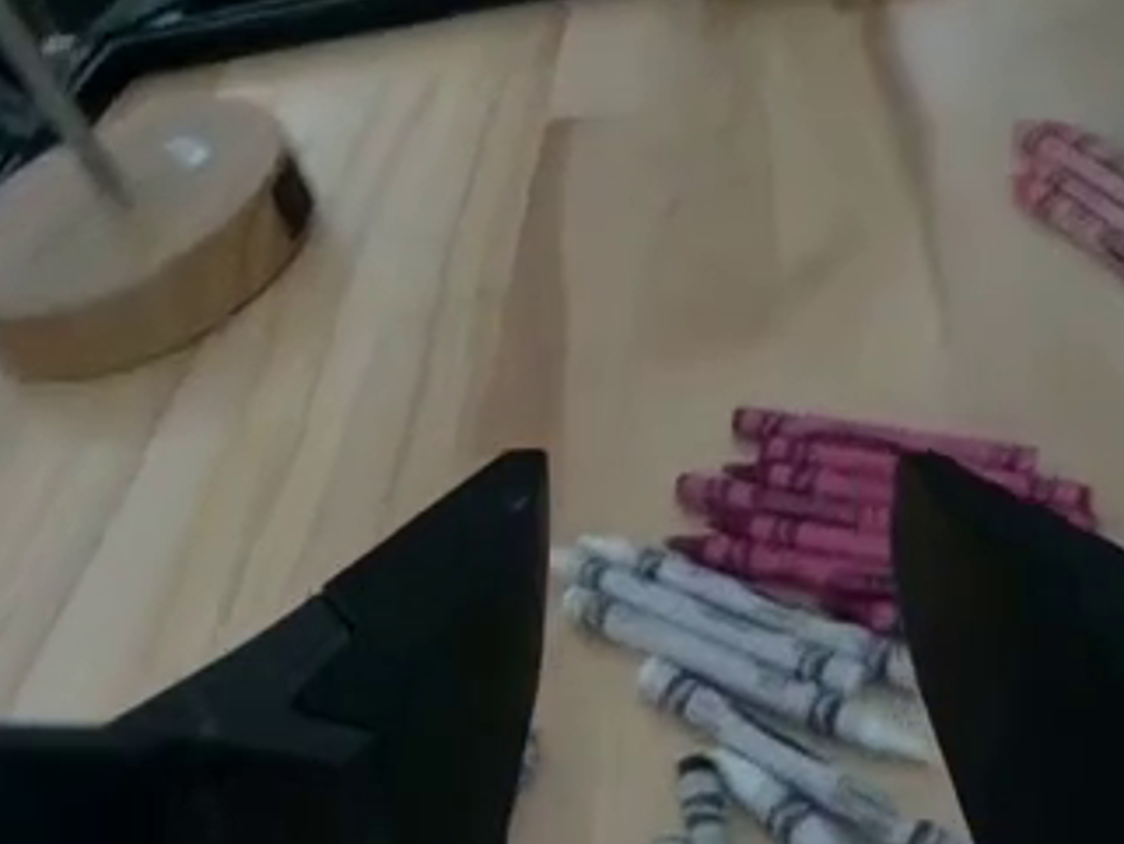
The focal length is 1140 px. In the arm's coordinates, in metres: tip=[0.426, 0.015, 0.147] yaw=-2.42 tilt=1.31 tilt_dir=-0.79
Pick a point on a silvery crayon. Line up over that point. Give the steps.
Silvery crayon: pixel (919, 842)
Spot straight below the gripper: below the picture
Error right in the picture ≈ 0.014 m
Error up in the picture ≈ 0.041 m
Picture right, in the arm's axes = (cos(yaw), sin(yaw)) = (cos(-2.42), sin(-2.42)) = (-0.751, -0.661)
Picture up, in the arm's axes = (-sin(yaw), cos(yaw)) = (0.661, -0.751)
Move = error right × picture right + error up × picture up = 0.014 × (-0.751, -0.661) + 0.041 × (0.661, -0.751) = (0.017, -0.040) m
New position = tip + move = (0.426, 0.015) + (0.017, -0.040) = (0.443, -0.025) m
Length of the move = √(0.017² + (-0.040)²) = 0.043 m
Lined up to begin with (within 0.02 m)? 0.043 ≥ 0.02, so no
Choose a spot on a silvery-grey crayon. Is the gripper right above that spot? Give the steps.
Silvery-grey crayon: pixel (810, 842)
Spot straight below the gripper: below the picture
Error right in the picture ≈ -0.006 m
Error up in the picture ≈ 0.043 m
Picture right, in the arm's axes = (cos(yaw), sin(yaw)) = (cos(-2.42), sin(-2.42)) = (-0.751, -0.661)
Picture up, in the arm's axes = (-sin(yaw), cos(yaw)) = (0.661, -0.751)
Move = error right × picture right + error up × picture up = -0.006 × (-0.751, -0.661) + 0.043 × (0.661, -0.751) = (0.033, -0.028) m
New position = tip + move = (0.426, 0.015) + (0.033, -0.028) = (0.459, -0.013) m
Length of the move = √(0.033² + (-0.028)²) = 0.043 m
Lined up (within 0.02 m)? 0.043 ≥ 0.02, so no
